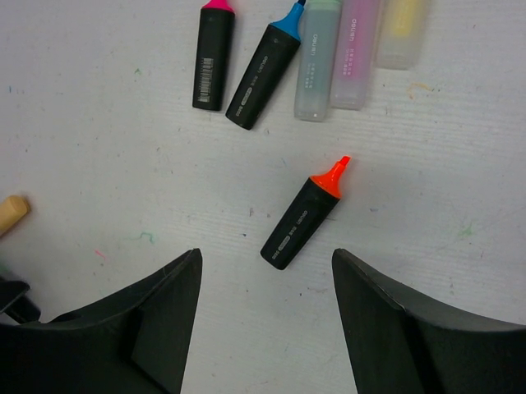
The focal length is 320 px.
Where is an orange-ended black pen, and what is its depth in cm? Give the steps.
Location: (318, 196)
Edge pixels: (268, 261), (349, 157)
Span in pixels = sqrt((349 - 268)^2 + (261 - 157)^2) = 132 px
Physical span: about 9.9 cm
Distance from the camera = focal length * physical span / span in pixels = 320 * 9.9 / 132 = 24.0 cm
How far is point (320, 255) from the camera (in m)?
0.250
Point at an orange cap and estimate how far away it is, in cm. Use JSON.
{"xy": [327, 180], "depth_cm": 22.8}
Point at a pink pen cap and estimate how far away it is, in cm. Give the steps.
Location: (360, 14)
Edge pixels: (337, 50), (373, 56)
Span in pixels = sqrt((373 - 337)^2 + (56 - 50)^2) = 36 px
Physical span: about 2.4 cm
Distance from the camera = focal length * physical span / span in pixels = 320 * 2.4 / 36 = 21.3 cm
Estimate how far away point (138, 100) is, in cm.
28.2
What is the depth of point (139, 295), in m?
0.091
